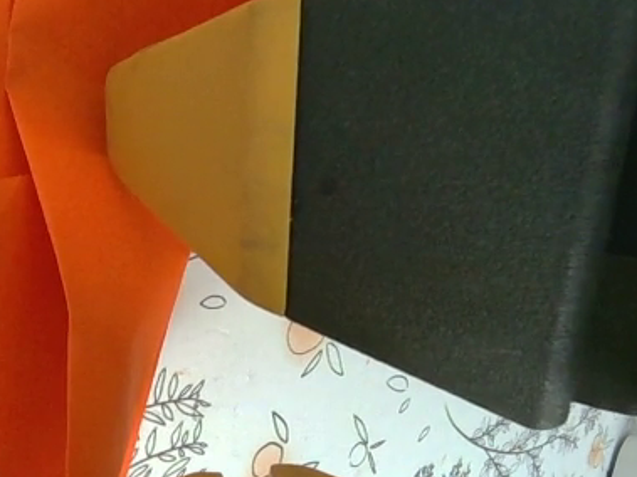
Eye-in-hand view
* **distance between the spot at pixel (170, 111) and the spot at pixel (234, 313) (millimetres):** 56
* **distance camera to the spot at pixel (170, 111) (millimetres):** 80
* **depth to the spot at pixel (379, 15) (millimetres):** 62
